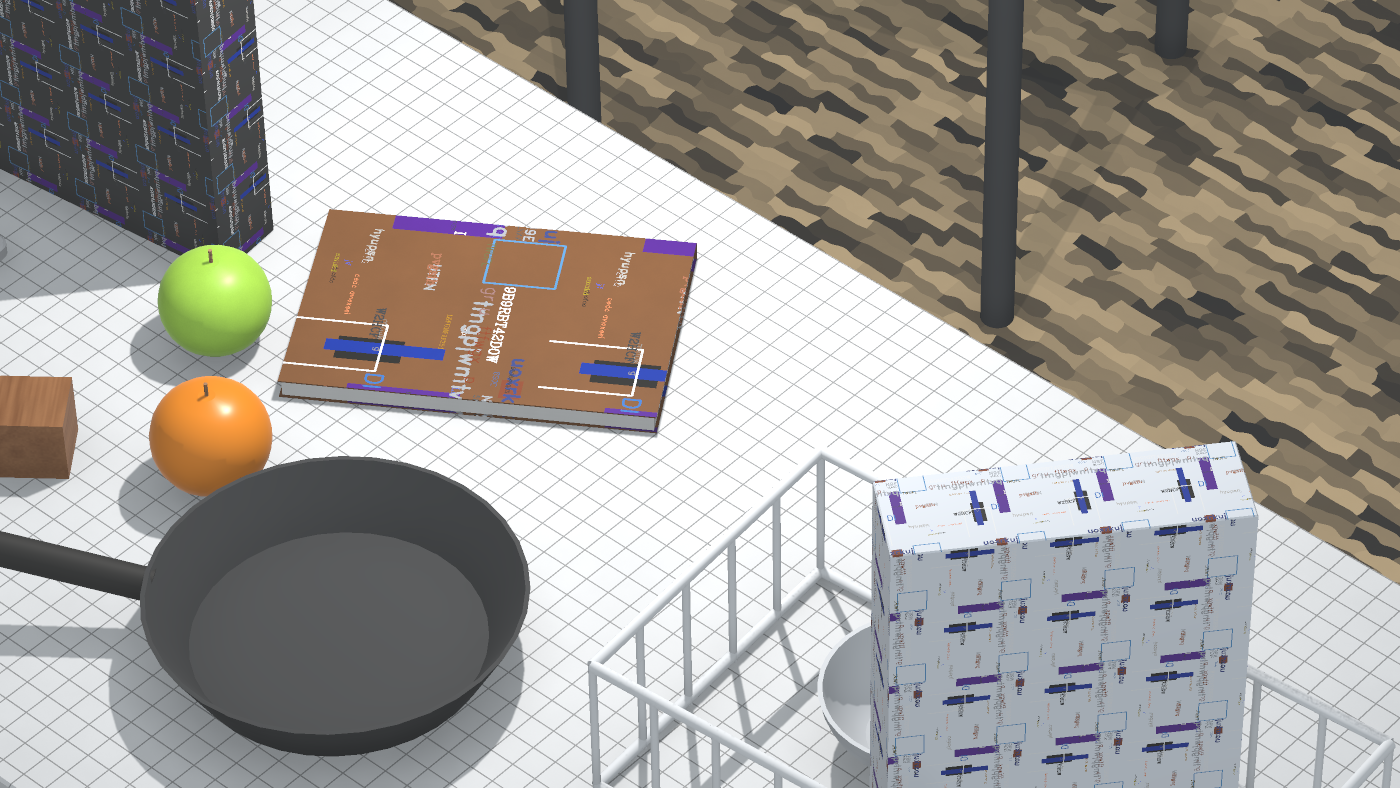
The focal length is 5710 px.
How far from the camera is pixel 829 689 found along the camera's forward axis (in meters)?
3.46

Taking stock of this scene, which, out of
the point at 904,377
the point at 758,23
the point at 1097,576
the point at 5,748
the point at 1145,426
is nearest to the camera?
the point at 1097,576

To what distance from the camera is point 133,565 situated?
3.52 meters

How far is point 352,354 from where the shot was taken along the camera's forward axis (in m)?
3.71

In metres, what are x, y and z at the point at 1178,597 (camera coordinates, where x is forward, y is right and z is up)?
(3.206, 0.269, -0.114)

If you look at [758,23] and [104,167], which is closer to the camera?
[104,167]

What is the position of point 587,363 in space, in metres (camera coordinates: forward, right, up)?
(3.696, -0.073, 0.020)

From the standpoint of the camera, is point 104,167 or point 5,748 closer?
point 5,748

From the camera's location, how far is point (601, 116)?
493.2cm

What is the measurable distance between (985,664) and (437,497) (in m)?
0.49

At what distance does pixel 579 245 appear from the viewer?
12.398 ft

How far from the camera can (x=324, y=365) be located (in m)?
3.70

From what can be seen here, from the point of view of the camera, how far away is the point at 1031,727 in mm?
3263

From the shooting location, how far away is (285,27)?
396.9 cm

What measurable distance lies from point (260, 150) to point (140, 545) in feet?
1.01

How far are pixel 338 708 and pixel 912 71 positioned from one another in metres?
1.60

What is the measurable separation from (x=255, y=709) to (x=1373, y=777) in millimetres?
681
